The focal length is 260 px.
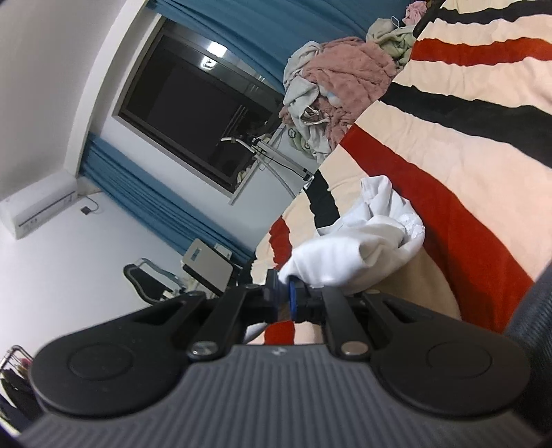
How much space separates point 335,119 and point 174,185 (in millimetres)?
1610

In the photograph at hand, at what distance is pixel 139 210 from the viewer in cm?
222.5

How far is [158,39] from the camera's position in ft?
5.65

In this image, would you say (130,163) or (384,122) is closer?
(384,122)

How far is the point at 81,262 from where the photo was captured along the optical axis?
1518 mm

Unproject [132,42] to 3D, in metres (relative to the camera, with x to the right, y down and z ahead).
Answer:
(-1.303, -1.510, 1.594)

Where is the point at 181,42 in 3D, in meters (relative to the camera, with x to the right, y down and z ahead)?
(-0.865, -1.502, 1.750)

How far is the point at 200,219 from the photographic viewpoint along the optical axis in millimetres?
2300

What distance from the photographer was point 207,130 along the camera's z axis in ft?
6.97

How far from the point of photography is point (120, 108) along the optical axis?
2007 mm

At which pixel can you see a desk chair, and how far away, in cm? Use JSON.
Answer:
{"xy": [152, 279], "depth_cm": 187.8}

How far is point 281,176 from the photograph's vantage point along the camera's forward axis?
1.90m

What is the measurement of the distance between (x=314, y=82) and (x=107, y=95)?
1.95 meters

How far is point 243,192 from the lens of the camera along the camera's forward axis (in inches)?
87.50

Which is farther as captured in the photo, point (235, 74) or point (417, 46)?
point (235, 74)

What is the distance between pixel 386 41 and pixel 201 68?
1.50 meters

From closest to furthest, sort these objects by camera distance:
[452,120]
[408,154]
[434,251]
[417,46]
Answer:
[434,251] → [452,120] → [408,154] → [417,46]

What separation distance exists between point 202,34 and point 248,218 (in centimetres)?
167.0

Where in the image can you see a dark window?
(193,114)

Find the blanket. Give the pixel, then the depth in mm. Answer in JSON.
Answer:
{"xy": [466, 165], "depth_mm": 301}
